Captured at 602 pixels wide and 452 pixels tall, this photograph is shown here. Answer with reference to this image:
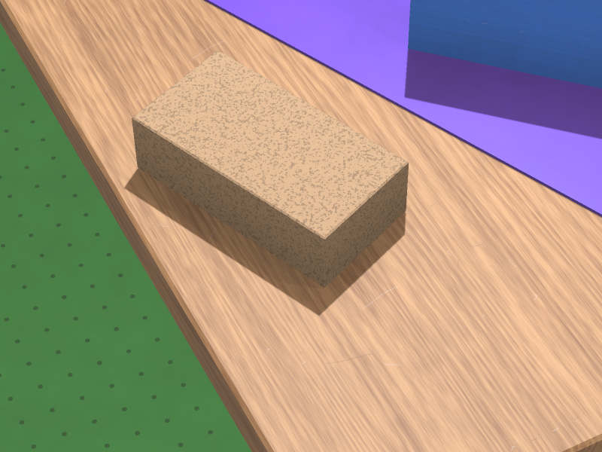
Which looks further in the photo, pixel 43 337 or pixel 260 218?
pixel 43 337

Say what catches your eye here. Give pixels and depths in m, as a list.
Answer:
- box (271, 166): 0.826 m

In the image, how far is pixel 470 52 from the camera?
91.9 centimetres

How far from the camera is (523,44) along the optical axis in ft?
2.965

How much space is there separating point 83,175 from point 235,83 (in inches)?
42.18

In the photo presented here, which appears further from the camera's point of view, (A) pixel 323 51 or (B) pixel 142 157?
(A) pixel 323 51

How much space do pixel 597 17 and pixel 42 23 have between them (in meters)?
0.305

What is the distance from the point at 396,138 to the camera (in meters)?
0.889

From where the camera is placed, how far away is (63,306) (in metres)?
1.791

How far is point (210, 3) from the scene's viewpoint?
3.147 ft

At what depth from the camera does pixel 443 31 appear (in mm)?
914

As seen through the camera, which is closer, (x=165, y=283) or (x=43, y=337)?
(x=165, y=283)

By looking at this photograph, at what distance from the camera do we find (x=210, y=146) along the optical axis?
2.739ft

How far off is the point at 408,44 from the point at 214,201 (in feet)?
0.519

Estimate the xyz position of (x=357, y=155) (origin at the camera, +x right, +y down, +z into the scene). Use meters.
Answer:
(0.028, -0.034, 0.830)

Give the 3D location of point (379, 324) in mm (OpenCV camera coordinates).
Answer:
(37, 47, 809)

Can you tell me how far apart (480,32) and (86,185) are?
1.054 metres

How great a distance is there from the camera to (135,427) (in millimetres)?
1690
